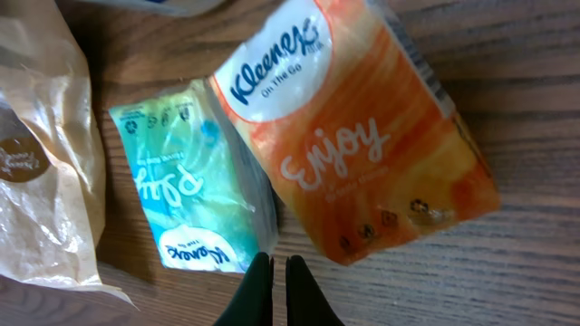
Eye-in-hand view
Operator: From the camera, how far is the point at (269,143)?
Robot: 87 mm
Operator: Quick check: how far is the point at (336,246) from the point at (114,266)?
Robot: 176 mm
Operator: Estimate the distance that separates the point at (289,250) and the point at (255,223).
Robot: 31 mm
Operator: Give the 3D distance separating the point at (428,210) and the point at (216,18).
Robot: 102 mm
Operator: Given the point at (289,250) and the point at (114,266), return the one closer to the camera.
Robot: the point at (289,250)
